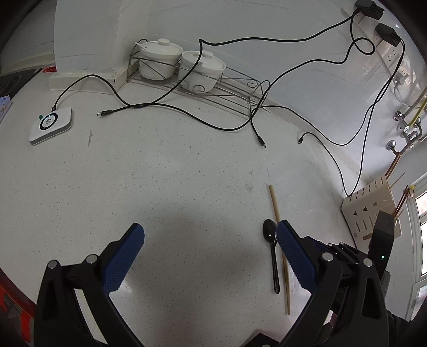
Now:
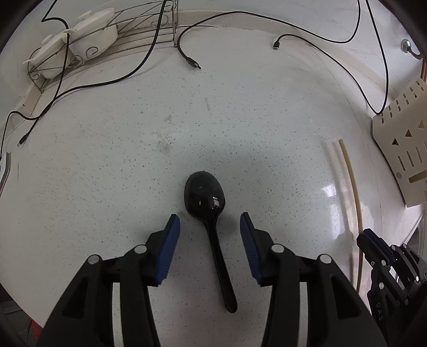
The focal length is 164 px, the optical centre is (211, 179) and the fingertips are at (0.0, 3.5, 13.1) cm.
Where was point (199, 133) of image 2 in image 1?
[264, 187]
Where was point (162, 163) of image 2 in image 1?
[248, 196]
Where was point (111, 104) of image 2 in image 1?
[215, 145]
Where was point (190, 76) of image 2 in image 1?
[259, 150]
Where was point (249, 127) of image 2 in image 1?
[283, 191]
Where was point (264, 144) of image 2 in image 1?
[288, 203]
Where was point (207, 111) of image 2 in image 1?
[267, 177]
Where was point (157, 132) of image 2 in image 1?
[245, 178]
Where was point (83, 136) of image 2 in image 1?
[193, 155]
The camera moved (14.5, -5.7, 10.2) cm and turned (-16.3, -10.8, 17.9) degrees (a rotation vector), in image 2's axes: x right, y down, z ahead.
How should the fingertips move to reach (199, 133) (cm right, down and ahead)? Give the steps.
In image 1: (264, 187)
Lens distortion: small
Corrected for the turn = (264, 187) rotated by (16.3, 10.8, -17.9) degrees = (296, 114)
Shift in x = 296 − 199 = 97 px
Pixels from centre = 296 − 211 = 85 px
Depth = (focal length × move right − pixels from centre × move ahead) / shift = (164 × 14.5 − 85 × 10.2) / 97 = (2378 − 867) / 97 = 1511 / 97 = 15.6 cm
Right of the camera = (x − centre x) × depth / focal length = (199 − 211) × 15.6 / 164 = -1.1 cm
Down from the camera = (y − centre y) × depth / focal length = (133 − 179) × 15.6 / 164 = -4.4 cm
From the fingertips = (right, down, depth) − fingertips = (-1.1, -4.4, 15.6) − (0.0, 3.5, 13.1) = (-1.1, -7.9, 2.5) cm
Would the fingertips close on that exact spot? no
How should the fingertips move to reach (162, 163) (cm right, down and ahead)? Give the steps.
In image 1: (248, 196)
Lens distortion: small
Corrected for the turn = (248, 196) rotated by (16.3, 10.8, -17.9) degrees = (279, 131)
Shift in x = 279 − 162 = 117 px
Pixels from centre = 279 − 211 = 68 px
Depth = (focal length × move right − pixels from centre × move ahead) / shift = (164 × 14.5 − 68 × 10.2) / 117 = (2378 − 693.6) / 117 = 1684.4 / 117 = 14.4 cm
Right of the camera = (x − centre x) × depth / focal length = (162 − 211) × 14.4 / 164 = -4.3 cm
Down from the camera = (y − centre y) × depth / focal length = (163 − 179) × 14.4 / 164 = -1.4 cm
From the fingertips = (right, down, depth) − fingertips = (-4.3, -1.4, 14.4) − (0.0, 3.5, 13.1) = (-4.3, -4.9, 1.3) cm
Would the fingertips close on that exact spot? no
